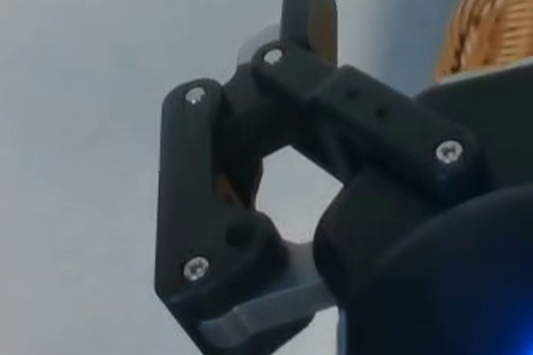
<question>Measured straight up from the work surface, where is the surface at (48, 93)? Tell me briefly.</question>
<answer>It's 0.0 centimetres up.</answer>
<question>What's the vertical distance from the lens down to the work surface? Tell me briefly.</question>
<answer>The camera is at 35.5 centimetres.</answer>
